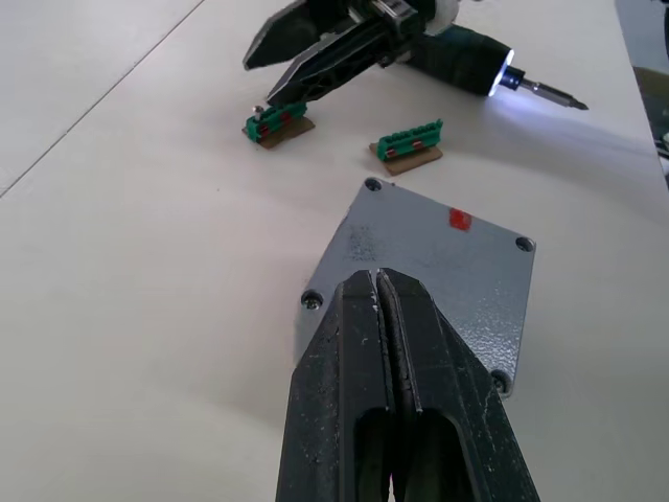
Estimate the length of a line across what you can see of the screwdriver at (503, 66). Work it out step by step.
Physical span ≈ 3.1 cm
Endpoints: (493, 94), (510, 50)
Span in pixels = √((510 - 493)² + (94 - 50)²) = 47 px
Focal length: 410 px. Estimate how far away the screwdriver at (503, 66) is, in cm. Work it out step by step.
Depth = focal length × physical span / span in pixels = 410 × 3.1 / 47 = 27.0 cm
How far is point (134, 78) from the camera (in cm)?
27.3
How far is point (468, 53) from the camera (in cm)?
28.4
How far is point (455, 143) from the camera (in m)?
0.276
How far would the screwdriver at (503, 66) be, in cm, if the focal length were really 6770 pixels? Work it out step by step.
Depth = focal length × physical span / span in pixels = 6770 × 3.1 / 47 = 446.5 cm
